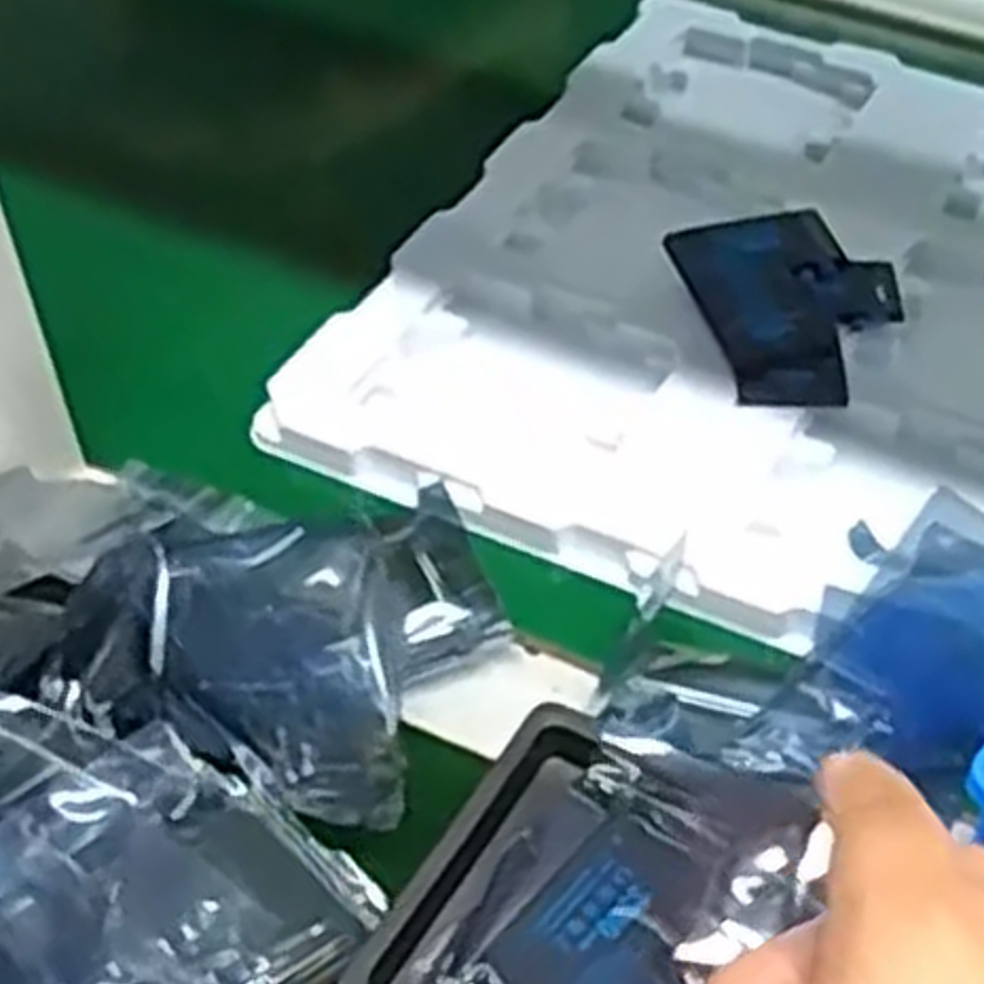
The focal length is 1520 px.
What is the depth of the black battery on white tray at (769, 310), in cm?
53.5
